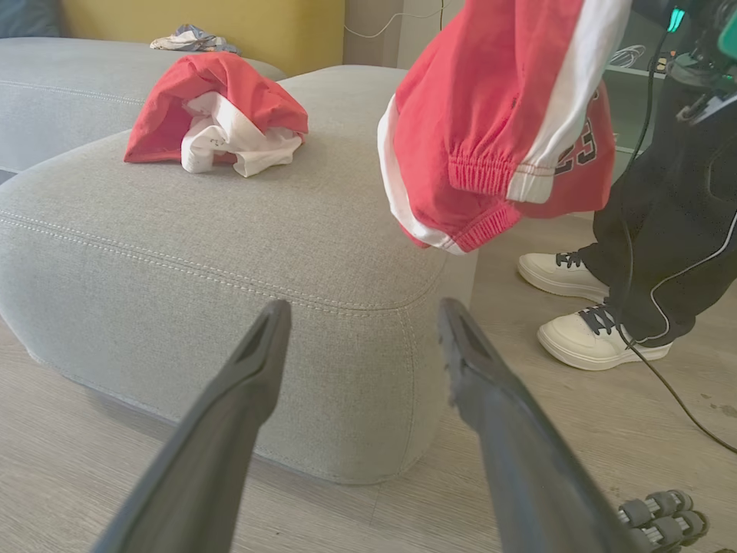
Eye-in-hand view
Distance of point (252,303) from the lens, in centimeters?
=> ~31.8 centimeters
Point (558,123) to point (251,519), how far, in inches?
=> ~21.4 inches
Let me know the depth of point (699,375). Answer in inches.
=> ~28.6 inches
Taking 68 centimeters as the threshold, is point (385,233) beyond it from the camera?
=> no
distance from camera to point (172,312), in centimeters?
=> ~34.1 centimeters
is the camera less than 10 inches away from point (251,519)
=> no
